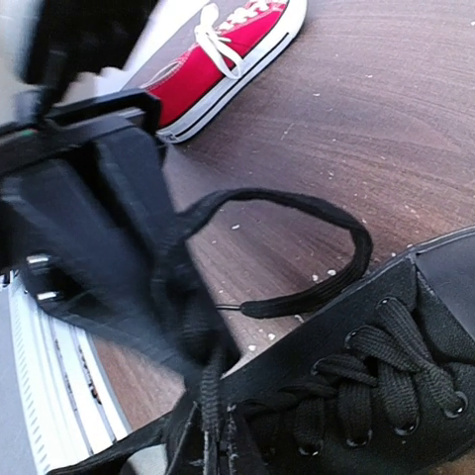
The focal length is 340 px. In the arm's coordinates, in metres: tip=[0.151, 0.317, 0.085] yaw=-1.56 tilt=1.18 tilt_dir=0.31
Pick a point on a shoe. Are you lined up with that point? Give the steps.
Shoe: pixel (195, 86)
Where the gripper would land, going straight down: (309, 425)
Offset right in the picture ≈ -0.040 m
Offset up in the picture ≈ 0.289 m
Picture right, in the arm's axes = (cos(yaw), sin(yaw)) = (cos(-1.56), sin(-1.56)) = (0.011, -1.000)
Picture up, in the arm's axes = (-sin(yaw), cos(yaw)) = (1.000, 0.011)
Move = offset right × picture right + offset up × picture up = -0.040 × (0.011, -1.000) + 0.289 × (1.000, 0.011) = (0.289, 0.043) m
Goal = tip + move = (0.151, 0.317) + (0.289, 0.043) = (0.440, 0.360) m
Distance to move = √(0.289² + 0.043²) = 0.292 m
Lined up (within 0.02 m)? 0.292 ≥ 0.02, so no
